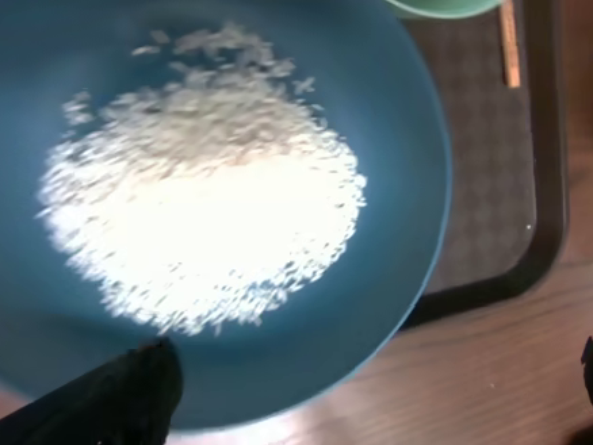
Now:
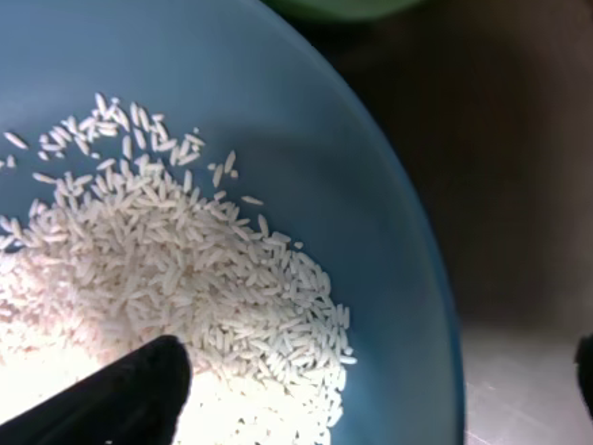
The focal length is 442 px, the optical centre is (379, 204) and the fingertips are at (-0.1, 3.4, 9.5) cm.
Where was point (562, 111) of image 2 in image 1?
[477, 90]
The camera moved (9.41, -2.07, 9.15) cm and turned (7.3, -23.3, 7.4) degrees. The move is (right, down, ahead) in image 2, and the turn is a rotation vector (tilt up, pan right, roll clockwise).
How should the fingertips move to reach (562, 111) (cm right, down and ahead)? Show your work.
Same point in image 1: (477, 90)
Lens distortion: small
Corrected for the turn = (477, 90) rotated by (-7.3, 23.3, -7.4) degrees = (675, 107)
Parallax in x = 675 - 562 = 113 px
Pixels from centre = 675 - 379 = 296 px
Depth = (focal length · move right - pixels from centre · move ahead) / parallax = (442 · 9.41 - 296 · 9.15) / 113 = (4159.22 - 2708.4) / 113 = 1450.82 / 113 = 12.8 cm
Right of the camera = (x - centre x) · depth / focal length = (562 - 379) · 12.8 / 442 = 5.3 cm
Down from the camera = (y - centre y) · depth / focal length = (111 - 204) · 12.8 / 442 = -2.7 cm
Offset = (right, down, depth) - fingertips = (5.3, -2.7, 12.8) - (-0.1, 3.4, 9.5) = (5.4, -6.1, 3.3) cm
Between the fingers? no
